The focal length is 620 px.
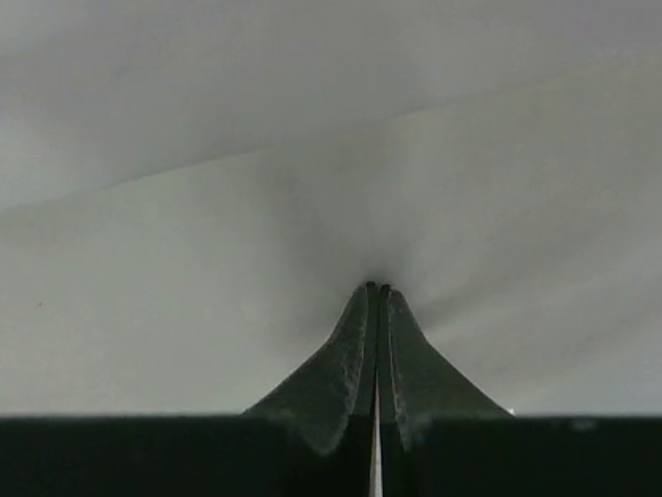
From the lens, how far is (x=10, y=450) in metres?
0.035

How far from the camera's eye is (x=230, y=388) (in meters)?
0.160

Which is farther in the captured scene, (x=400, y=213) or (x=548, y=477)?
(x=400, y=213)

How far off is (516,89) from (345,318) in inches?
2.51

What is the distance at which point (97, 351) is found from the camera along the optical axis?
6.11 inches

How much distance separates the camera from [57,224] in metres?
0.143

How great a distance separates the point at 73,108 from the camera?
0.134 metres

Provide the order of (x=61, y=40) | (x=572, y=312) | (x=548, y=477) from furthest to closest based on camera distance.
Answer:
(x=572, y=312) → (x=61, y=40) → (x=548, y=477)

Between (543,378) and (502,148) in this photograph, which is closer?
(502,148)

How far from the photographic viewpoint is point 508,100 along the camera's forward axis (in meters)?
0.136

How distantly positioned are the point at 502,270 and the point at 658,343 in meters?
0.053

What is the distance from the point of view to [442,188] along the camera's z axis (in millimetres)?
143

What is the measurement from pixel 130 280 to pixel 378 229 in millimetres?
59

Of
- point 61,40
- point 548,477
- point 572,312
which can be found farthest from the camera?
point 572,312

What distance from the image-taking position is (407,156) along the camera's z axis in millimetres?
140

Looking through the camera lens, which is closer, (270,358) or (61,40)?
(61,40)

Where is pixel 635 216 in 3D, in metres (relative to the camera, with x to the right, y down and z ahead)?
(0.075, -0.008, 0.147)

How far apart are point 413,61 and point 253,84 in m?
0.035

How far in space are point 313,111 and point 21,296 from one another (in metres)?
0.080

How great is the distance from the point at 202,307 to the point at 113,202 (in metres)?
0.032

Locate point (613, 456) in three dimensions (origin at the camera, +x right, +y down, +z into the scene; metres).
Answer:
(0.015, 0.011, 0.032)

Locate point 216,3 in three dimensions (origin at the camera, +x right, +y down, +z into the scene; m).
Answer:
(-0.023, -0.050, 0.127)

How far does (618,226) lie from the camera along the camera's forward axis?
14.7 cm
